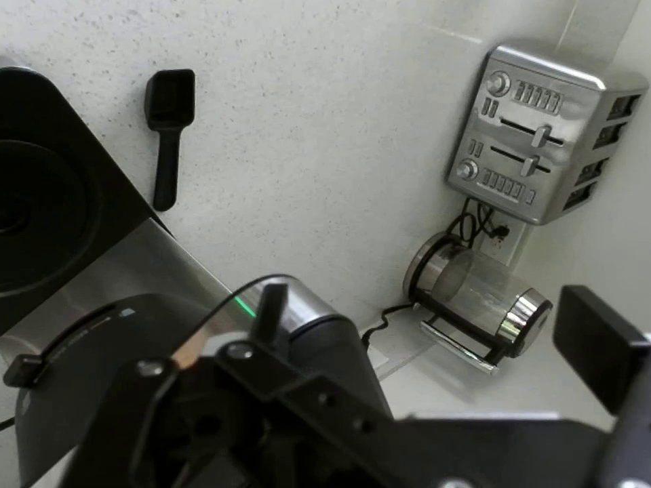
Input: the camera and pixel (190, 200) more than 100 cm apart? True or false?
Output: False
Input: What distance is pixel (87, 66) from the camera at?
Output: ~38.0 cm
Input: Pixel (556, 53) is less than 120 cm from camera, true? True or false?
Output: True
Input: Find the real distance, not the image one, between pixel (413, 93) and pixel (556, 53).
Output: ~28.8 cm
